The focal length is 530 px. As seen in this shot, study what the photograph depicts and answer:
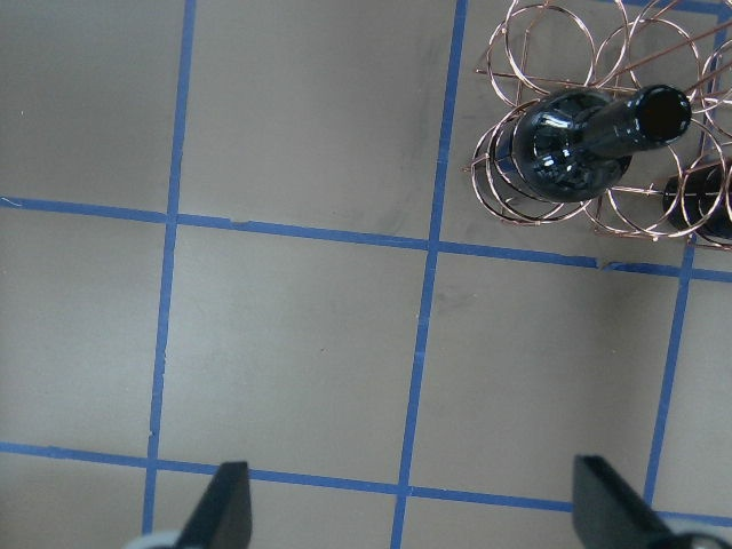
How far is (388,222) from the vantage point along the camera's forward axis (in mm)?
494

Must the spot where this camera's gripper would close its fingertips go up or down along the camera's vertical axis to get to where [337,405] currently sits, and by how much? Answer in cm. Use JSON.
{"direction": "down", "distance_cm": 6.8}

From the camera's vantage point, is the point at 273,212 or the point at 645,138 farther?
the point at 273,212

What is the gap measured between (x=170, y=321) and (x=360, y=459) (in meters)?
0.224

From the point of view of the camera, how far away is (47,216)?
1.626 feet

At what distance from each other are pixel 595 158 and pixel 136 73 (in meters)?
0.403

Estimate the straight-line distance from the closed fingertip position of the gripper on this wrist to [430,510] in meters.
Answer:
0.401

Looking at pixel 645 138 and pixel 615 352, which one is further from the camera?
pixel 615 352

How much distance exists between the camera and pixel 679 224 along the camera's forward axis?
47.6 cm

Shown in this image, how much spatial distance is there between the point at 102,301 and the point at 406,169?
1.022ft

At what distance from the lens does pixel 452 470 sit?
0.515 meters

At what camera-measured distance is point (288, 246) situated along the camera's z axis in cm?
49.6

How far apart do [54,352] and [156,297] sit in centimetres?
11.3

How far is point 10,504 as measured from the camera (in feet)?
1.711

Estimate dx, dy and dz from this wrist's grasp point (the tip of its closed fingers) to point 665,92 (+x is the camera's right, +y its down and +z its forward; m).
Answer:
(0.119, -0.138, 0.074)

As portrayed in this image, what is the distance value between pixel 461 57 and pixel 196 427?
426 mm

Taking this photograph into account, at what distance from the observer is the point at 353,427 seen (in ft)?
1.678

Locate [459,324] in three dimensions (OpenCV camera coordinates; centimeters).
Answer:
(8.6, 4.7, 50.2)

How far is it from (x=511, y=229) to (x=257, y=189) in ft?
0.781

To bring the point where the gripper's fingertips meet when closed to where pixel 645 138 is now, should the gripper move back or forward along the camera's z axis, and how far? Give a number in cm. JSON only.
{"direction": "forward", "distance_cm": 7.7}

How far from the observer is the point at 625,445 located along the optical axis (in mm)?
512

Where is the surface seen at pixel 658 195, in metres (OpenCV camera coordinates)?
(0.267, -0.073, 0.489)

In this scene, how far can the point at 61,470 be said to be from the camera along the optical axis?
0.518 metres

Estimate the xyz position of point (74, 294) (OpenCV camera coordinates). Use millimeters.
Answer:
(-277, 19, 502)
